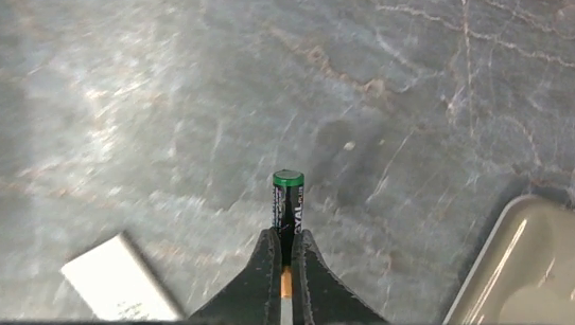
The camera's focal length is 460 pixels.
<question>Tell me the distance from the viewpoint to the spot at pixel column 246, row 158. (Unit: centimeters) Digits only.</question>
<answer>17.1</answer>
<question>Range to the spot at pixel column 406, row 260 (centimeters)? Digits only.</question>
<answer>17.9</answer>
<question>Could you tell me how far apart the spot at pixel column 346, row 147 and the spot at pixel column 471, row 239 really are (centimeters)? Digits only.</question>
<answer>6.2</answer>
